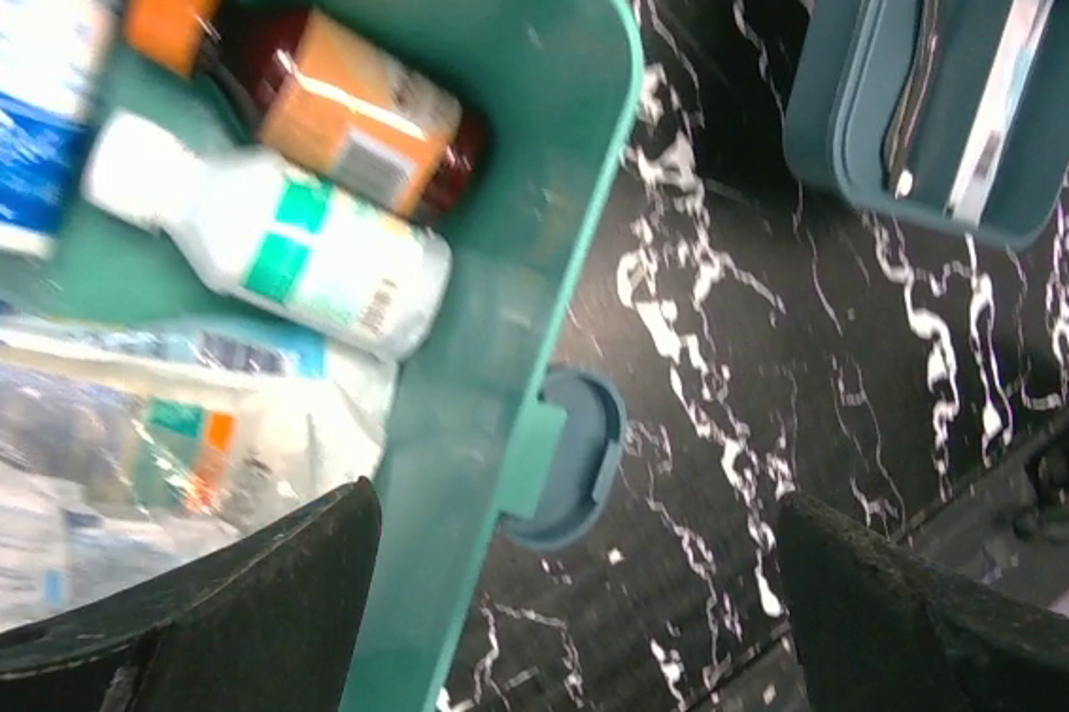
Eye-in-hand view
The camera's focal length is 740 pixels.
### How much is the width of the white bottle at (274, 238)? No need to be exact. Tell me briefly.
That'd be about 41 millimetres.

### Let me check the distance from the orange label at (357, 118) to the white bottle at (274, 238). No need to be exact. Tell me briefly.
Estimated: 43 millimetres.

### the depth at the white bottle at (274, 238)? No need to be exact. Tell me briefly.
The depth is 210 millimetres.

